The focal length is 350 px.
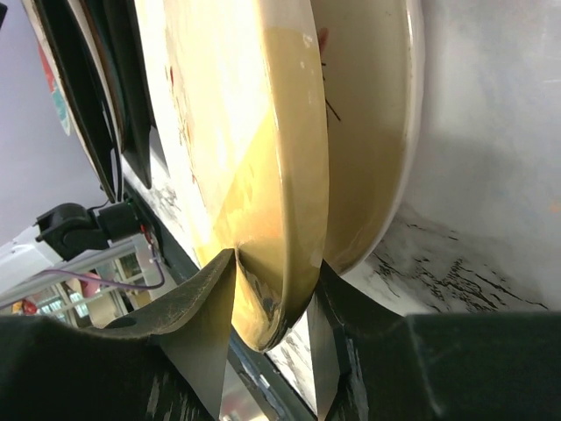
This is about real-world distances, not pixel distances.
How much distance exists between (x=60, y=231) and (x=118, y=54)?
0.377m

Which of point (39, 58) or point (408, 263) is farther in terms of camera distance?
point (39, 58)

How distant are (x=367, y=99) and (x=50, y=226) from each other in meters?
0.576

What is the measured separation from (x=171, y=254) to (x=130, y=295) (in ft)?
8.154

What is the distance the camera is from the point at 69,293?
246.0cm

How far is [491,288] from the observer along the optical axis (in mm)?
105

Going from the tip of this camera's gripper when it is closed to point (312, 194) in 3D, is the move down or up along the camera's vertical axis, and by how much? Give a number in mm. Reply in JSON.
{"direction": "up", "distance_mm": 24}

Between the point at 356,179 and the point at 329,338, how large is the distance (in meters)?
0.061

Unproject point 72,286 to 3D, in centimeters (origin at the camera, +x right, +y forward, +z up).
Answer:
(-151.5, 245.2, -53.2)

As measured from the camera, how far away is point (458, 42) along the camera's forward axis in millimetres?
86

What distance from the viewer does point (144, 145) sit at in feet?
1.030

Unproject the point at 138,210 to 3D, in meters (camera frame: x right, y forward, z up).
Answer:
(-0.249, 0.590, 0.004)

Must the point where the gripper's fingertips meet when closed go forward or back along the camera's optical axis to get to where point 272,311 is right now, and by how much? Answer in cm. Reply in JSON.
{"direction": "back", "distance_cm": 2.9}

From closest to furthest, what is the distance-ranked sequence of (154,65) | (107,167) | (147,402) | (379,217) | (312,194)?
(147,402), (312,194), (379,217), (154,65), (107,167)

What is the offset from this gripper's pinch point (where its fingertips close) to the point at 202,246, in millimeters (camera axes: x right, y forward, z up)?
(-45, 70, -2)

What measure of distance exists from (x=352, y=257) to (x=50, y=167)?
84.0cm

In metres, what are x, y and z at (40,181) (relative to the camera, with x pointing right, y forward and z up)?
(-0.541, 0.760, 0.070)

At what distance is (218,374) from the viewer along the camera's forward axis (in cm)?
11.0

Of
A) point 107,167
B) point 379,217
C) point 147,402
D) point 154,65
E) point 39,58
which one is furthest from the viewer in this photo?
point 39,58

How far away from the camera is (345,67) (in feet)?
0.351

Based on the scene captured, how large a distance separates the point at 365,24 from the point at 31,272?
616 millimetres

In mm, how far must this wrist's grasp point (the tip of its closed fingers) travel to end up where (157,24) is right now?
139

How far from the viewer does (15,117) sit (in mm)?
678

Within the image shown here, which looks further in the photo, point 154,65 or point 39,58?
point 39,58

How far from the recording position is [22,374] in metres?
0.034

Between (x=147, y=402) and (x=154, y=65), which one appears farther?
(x=154, y=65)

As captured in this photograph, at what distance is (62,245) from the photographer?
533 millimetres
